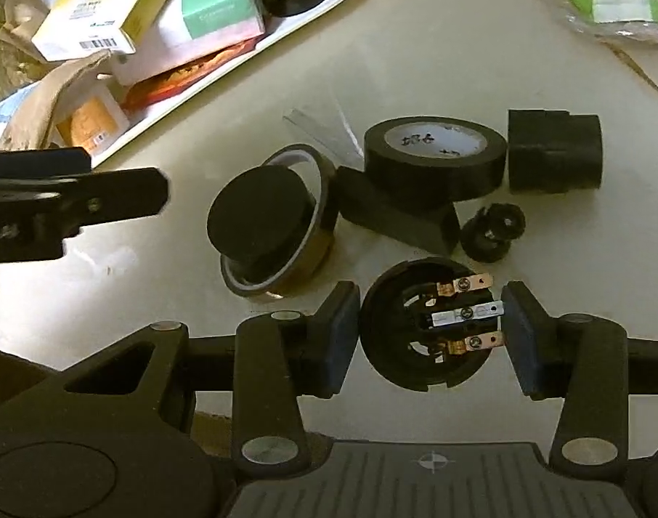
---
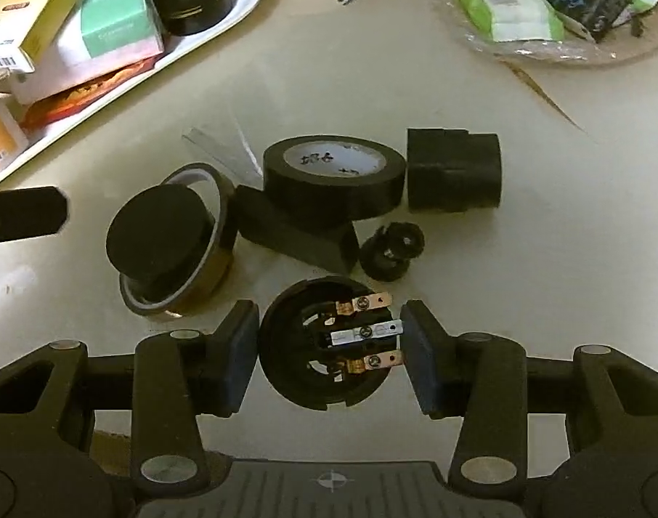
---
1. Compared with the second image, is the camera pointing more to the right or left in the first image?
left
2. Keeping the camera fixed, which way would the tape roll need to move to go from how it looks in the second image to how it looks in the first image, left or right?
right
